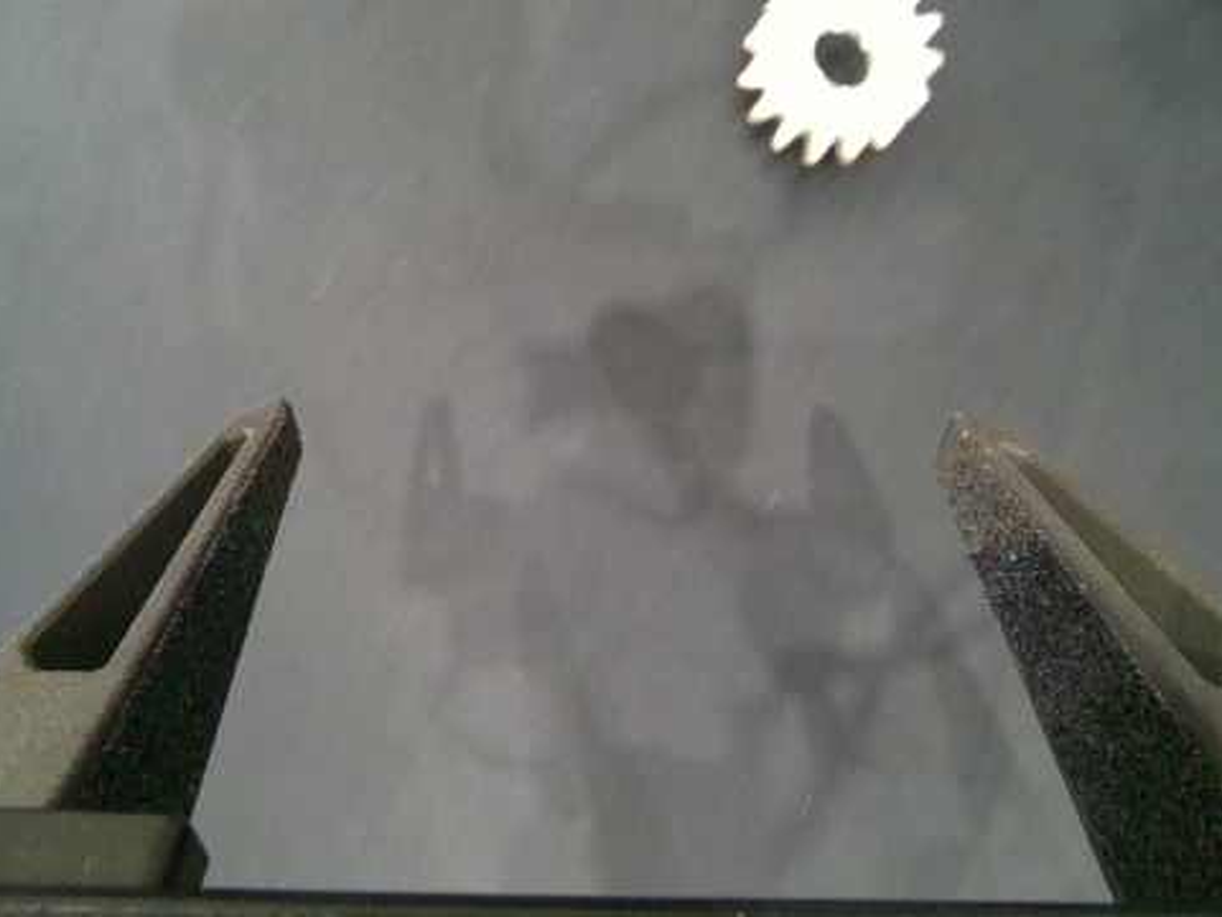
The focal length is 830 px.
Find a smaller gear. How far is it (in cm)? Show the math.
Location: (846, 62)
Edges: (739, 82), (927, 82)
Size in the image = 927 - 739 = 188 px
True size ~ 4.3 cm
Depth = focal length * true size / size in the image = 830 * 4.3 / 188 = 19.0 cm
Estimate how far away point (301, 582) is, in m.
0.241
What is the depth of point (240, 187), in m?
0.226
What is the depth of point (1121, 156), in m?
0.209
